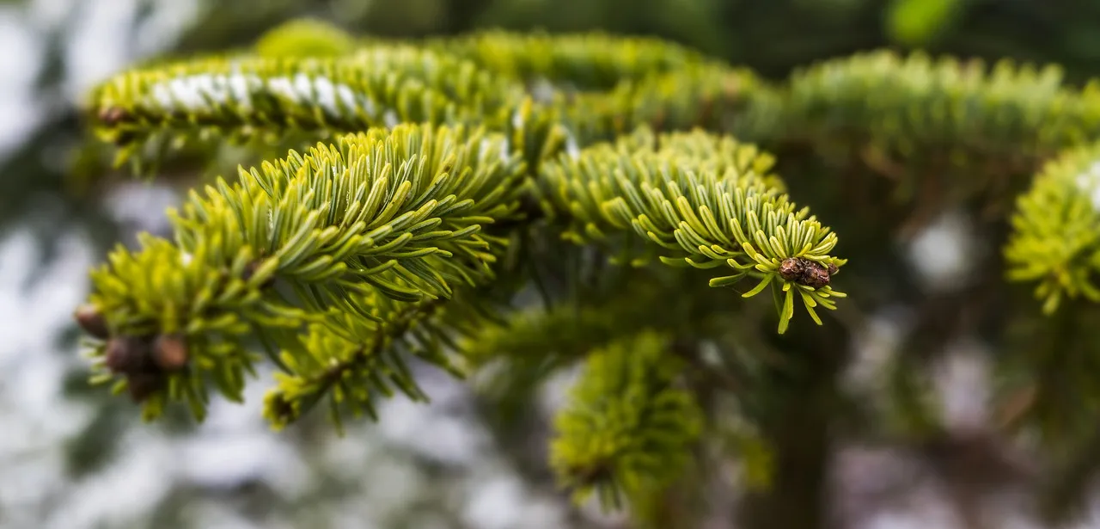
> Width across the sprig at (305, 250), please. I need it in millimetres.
Looks like 42 mm.
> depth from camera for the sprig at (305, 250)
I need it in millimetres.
It's 210 mm away.
